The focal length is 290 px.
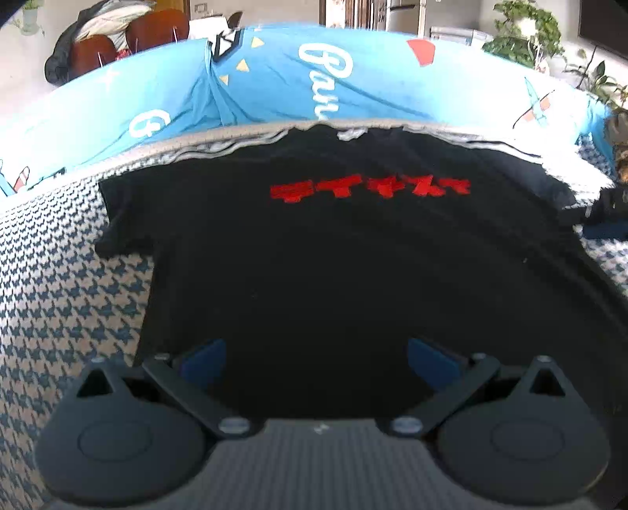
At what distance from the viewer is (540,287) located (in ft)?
0.62

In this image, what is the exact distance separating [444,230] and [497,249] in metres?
0.05

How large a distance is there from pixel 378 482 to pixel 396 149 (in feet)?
1.14

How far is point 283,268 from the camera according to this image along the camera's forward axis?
20.1 centimetres

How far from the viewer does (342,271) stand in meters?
0.20

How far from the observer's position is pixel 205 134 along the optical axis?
1.245ft

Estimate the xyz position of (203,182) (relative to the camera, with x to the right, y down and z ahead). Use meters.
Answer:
(-0.116, -0.088, 0.265)

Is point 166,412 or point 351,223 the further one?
point 351,223

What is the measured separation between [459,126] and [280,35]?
340 millimetres

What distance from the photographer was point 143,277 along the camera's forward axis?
0.21m

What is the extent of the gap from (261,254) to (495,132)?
51.2 centimetres

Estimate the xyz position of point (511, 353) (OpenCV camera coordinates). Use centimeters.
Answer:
(12.3, 5.3, 15.3)

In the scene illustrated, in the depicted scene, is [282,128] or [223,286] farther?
[282,128]

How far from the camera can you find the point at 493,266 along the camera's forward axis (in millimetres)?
205

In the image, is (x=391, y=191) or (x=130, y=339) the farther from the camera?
(x=391, y=191)

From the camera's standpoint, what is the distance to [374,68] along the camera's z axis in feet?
1.25

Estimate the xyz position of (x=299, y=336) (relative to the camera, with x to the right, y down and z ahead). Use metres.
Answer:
(-0.012, 0.038, 0.166)

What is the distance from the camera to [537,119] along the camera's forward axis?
0.45 m

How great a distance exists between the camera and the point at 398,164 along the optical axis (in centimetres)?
30.5

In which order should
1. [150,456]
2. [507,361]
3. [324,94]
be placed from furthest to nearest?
[324,94], [507,361], [150,456]

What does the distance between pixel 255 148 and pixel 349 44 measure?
24.6 cm

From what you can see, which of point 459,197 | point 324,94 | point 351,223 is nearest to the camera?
point 351,223

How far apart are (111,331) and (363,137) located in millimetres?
342
